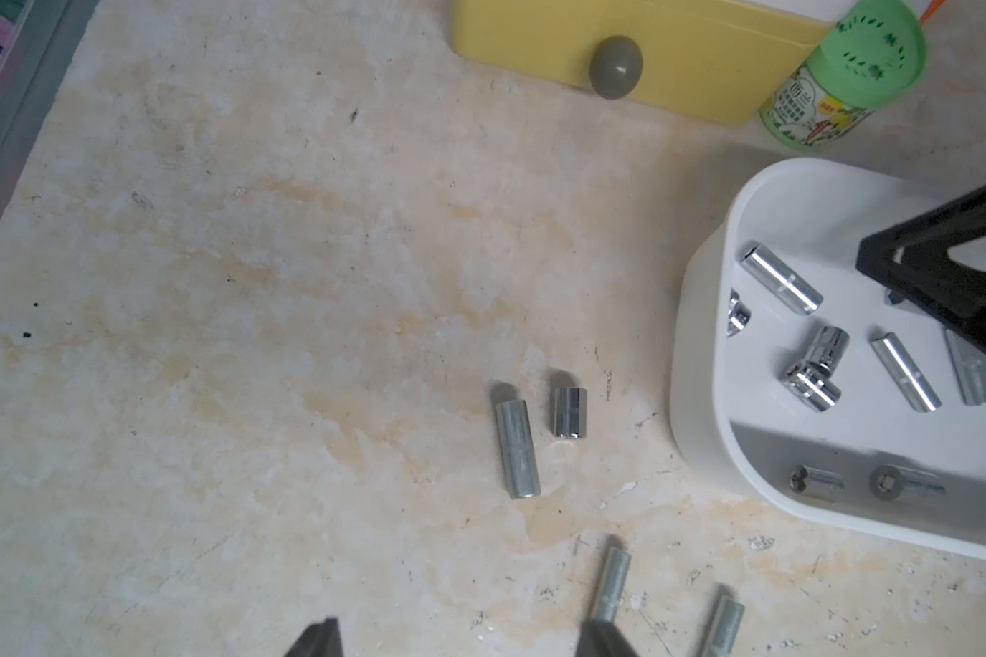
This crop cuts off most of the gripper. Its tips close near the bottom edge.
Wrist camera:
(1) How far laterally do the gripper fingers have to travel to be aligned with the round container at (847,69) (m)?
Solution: Right by 0.211 m
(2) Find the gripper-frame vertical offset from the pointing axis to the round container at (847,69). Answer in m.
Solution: Up by 0.109 m
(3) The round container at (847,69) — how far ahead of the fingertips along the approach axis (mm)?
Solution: 249 mm
